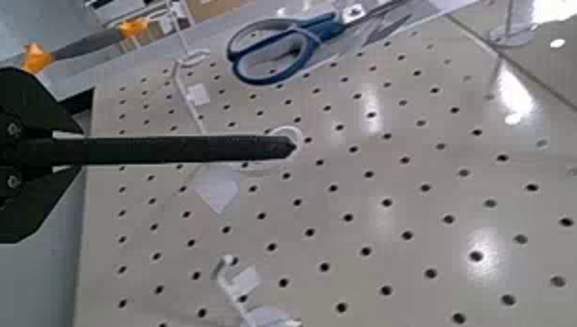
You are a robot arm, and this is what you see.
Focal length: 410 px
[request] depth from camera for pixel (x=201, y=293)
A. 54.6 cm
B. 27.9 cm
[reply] B.
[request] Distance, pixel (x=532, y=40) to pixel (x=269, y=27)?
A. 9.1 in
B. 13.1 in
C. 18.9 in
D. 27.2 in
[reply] A.
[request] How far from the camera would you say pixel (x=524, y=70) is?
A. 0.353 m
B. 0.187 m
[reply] A.
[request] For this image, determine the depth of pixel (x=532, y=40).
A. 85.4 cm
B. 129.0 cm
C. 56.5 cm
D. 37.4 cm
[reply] D.
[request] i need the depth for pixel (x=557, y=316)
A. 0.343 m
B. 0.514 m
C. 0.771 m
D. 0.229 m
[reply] D.
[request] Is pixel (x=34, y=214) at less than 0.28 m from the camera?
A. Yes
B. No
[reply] A.
